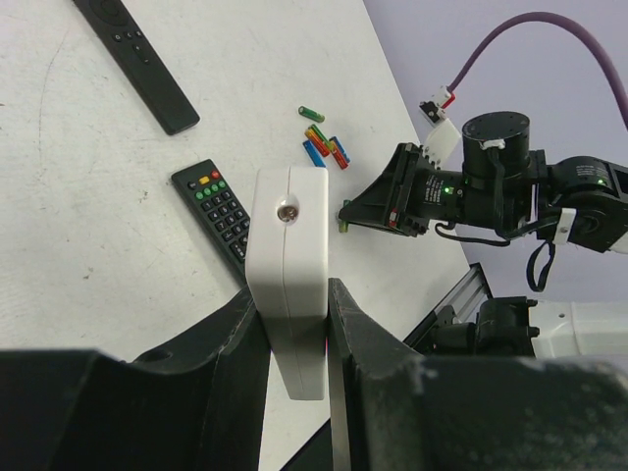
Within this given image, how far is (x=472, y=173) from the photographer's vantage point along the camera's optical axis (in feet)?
1.209

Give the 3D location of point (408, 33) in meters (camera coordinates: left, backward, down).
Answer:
(-0.201, -0.793, -0.427)

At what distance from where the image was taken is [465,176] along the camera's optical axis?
0.380 m

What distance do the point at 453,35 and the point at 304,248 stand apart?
2.674 feet

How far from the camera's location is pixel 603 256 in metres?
0.692

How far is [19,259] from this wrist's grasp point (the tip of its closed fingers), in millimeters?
206

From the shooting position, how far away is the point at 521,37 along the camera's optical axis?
2.230ft

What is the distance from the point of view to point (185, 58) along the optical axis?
39.7 centimetres

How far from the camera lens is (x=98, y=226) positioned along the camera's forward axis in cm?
28.6

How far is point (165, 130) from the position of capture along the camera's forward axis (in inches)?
13.88

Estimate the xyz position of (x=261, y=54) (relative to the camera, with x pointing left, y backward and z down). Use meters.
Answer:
(0.065, -0.493, -0.238)

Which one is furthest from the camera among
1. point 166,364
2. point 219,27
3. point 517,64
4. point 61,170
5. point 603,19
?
point 517,64

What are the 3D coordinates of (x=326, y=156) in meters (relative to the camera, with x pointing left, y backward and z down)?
(-0.020, -0.533, -0.115)

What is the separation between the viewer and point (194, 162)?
1.208 feet

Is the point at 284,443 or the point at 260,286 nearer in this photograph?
the point at 260,286

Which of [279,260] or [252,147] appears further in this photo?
[252,147]

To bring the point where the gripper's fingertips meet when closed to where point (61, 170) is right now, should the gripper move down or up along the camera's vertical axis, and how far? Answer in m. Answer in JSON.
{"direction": "up", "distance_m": 0.068}

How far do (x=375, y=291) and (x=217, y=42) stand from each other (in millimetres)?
366

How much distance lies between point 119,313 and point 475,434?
0.969ft

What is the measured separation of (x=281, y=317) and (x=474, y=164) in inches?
12.30

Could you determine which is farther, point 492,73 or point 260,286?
point 492,73

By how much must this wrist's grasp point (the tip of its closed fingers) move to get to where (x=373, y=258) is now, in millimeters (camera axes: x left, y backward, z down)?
(-92, -397, 9)

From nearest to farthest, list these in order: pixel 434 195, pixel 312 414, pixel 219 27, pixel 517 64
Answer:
1. pixel 312 414
2. pixel 434 195
3. pixel 219 27
4. pixel 517 64

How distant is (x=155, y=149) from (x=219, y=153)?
2.73 inches

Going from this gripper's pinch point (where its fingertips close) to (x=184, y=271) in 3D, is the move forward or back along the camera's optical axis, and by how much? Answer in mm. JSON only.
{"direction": "forward", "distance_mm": 179}

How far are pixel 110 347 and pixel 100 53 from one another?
0.807ft

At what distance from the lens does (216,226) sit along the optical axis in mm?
342
